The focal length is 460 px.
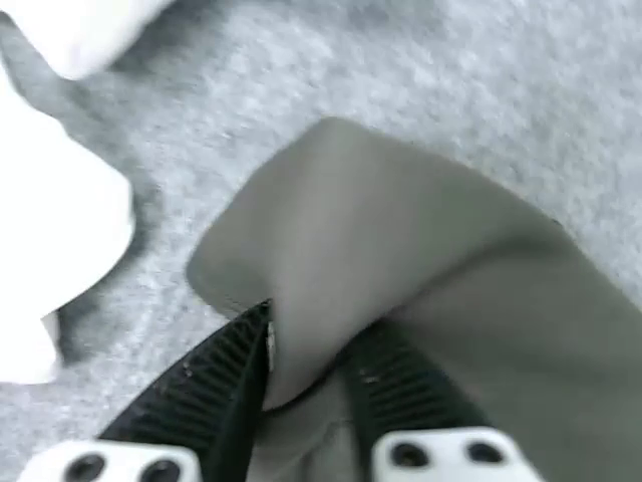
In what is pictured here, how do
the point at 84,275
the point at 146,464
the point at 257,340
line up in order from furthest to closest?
the point at 84,275, the point at 257,340, the point at 146,464

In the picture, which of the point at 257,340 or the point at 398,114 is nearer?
the point at 257,340

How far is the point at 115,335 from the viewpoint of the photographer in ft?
0.61

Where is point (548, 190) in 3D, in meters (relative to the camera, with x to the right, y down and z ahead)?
(0.102, -0.019, 0.196)

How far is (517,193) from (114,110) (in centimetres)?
16.7

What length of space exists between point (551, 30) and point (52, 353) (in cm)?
23.5

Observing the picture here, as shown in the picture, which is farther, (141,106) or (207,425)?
(141,106)

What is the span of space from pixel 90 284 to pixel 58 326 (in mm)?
30

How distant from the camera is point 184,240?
0.18 meters

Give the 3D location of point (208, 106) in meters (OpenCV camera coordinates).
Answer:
(-0.040, -0.051, 0.180)

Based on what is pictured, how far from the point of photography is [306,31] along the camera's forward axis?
180 millimetres

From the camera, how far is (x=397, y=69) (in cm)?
18.5

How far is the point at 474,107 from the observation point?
0.623 ft

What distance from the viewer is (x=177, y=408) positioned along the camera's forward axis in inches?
3.44

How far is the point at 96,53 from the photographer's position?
0.496ft

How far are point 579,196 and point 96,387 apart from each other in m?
0.22

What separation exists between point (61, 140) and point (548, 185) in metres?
0.19

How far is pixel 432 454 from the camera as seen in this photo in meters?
0.07

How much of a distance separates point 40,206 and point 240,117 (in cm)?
7.8

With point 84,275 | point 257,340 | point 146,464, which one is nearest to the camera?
point 146,464

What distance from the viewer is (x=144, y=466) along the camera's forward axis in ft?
0.23

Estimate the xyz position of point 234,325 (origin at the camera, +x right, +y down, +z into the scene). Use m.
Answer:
(-0.019, 0.023, 0.116)
